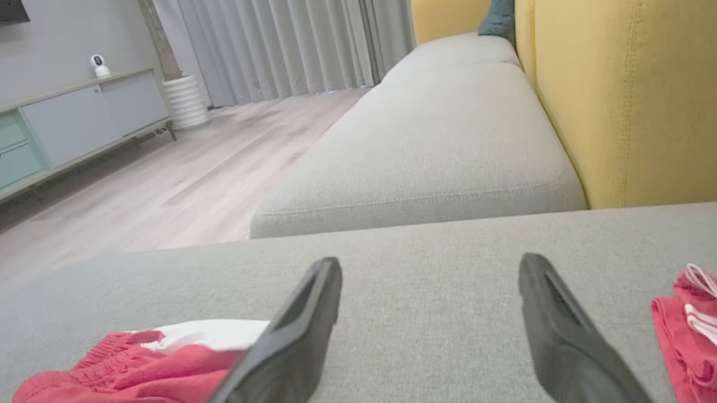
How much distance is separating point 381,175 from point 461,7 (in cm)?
226.0

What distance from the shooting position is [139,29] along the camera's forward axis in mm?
3575

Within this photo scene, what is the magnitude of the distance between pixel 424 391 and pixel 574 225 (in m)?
0.26

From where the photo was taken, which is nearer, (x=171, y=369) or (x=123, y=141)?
(x=171, y=369)

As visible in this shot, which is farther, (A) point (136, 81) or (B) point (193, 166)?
(A) point (136, 81)

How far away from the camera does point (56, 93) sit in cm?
251.5

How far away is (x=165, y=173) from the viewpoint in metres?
2.59

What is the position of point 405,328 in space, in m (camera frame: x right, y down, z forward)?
(0.036, 0.097, 0.331)

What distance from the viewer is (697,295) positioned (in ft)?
0.88

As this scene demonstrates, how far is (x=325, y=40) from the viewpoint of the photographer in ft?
12.75

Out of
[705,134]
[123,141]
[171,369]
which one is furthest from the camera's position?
[123,141]

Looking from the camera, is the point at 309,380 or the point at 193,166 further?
the point at 193,166

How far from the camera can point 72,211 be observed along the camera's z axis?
7.467ft

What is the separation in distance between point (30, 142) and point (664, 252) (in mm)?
2747

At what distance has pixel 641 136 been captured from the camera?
511mm

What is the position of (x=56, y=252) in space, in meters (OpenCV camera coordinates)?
(-1.133, 0.200, 1.818)

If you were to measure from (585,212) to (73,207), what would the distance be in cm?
249.9

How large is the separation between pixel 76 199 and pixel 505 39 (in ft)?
7.69

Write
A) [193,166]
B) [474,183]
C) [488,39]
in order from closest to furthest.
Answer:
[474,183] < [488,39] < [193,166]

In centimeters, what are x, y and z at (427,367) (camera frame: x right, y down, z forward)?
(4.6, 11.3, 29.0)

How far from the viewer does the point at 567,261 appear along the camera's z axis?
1.192ft

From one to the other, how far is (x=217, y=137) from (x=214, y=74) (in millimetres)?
1337

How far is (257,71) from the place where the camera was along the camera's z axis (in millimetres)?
4165
